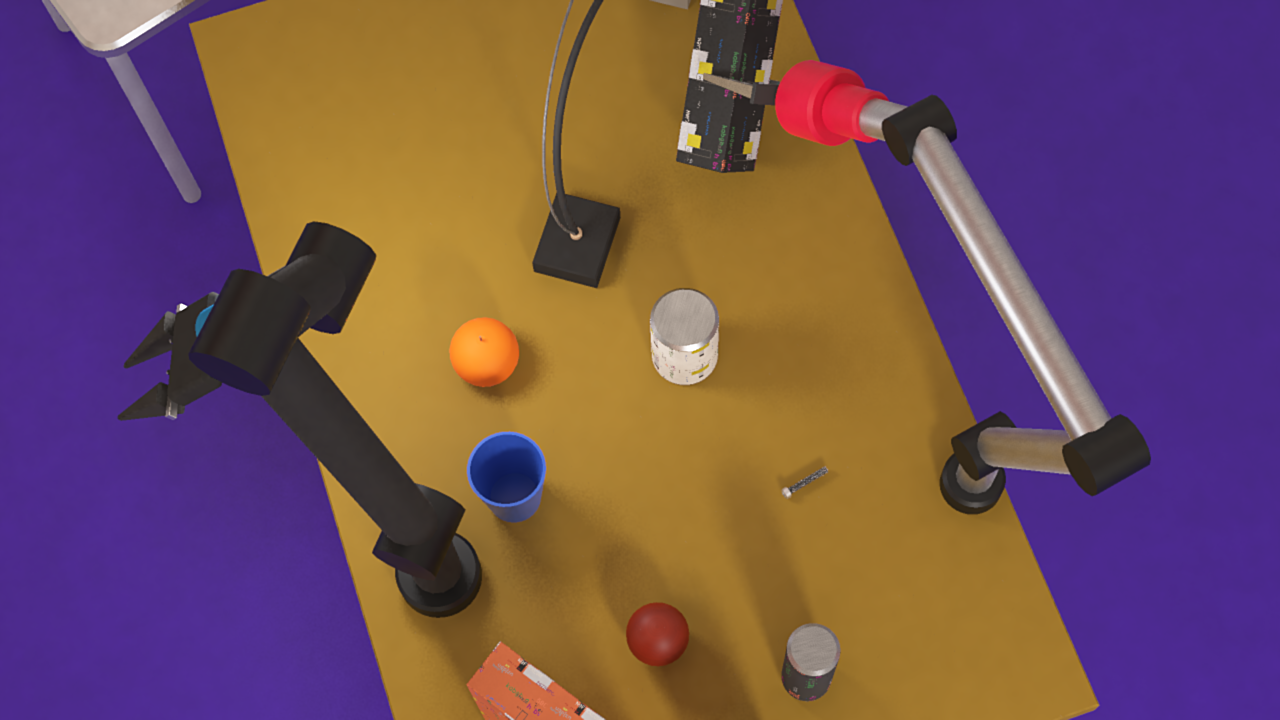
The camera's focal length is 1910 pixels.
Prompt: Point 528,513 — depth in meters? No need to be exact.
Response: In camera coordinates, point 528,513 has a depth of 2.1 m.

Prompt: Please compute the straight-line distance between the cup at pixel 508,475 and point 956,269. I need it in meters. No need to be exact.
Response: The straight-line distance between the cup at pixel 508,475 and point 956,269 is 1.0 m.

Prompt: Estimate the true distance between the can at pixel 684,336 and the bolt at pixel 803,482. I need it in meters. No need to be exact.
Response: Between the can at pixel 684,336 and the bolt at pixel 803,482, the distance is 0.2 m.

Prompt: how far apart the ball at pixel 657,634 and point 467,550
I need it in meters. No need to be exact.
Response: A straight line from the ball at pixel 657,634 to point 467,550 would be 0.2 m long.

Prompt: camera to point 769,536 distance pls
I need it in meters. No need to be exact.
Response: The depth of point 769,536 is 2.1 m.

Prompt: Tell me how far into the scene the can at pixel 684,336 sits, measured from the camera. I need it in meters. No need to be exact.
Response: The estimated depth of the can at pixel 684,336 from the camera is 2.0 m.

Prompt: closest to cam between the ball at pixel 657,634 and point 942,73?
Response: Of the ball at pixel 657,634 and point 942,73, the camera is closer to the ball at pixel 657,634.

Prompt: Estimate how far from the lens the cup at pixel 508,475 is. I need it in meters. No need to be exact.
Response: Relative to the camera, the cup at pixel 508,475 sits at a depth of 2.1 m.

